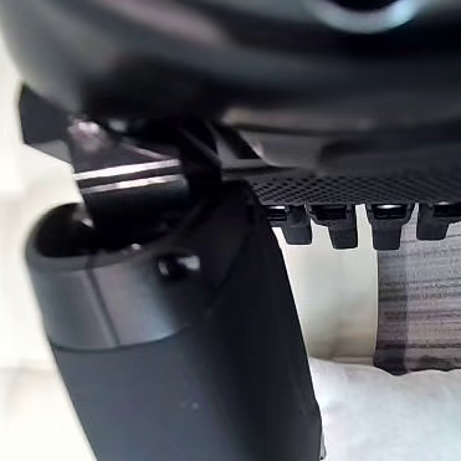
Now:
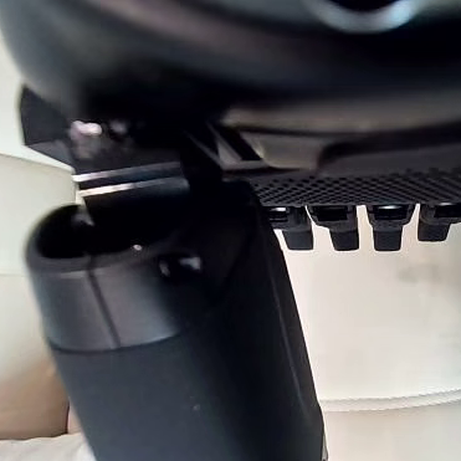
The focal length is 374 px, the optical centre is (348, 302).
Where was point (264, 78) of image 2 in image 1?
on the gripper
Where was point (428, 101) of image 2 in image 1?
on the gripper
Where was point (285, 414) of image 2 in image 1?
on the gripper
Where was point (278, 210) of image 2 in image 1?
on the gripper
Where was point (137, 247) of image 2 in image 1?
on the gripper
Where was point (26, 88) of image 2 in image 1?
on the gripper
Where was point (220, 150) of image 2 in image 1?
on the gripper
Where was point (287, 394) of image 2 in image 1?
on the gripper
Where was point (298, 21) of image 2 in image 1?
on the gripper
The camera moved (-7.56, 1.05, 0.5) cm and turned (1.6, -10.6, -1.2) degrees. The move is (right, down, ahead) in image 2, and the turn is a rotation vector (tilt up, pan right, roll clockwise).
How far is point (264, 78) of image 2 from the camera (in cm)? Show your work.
Same point in image 1: it moves with the camera, so can't triangulate
Depth by eye: about 4.0 cm
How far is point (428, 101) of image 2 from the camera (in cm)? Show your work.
Same point in image 1: it moves with the camera, so can't triangulate
Depth by eye: about 4.4 cm
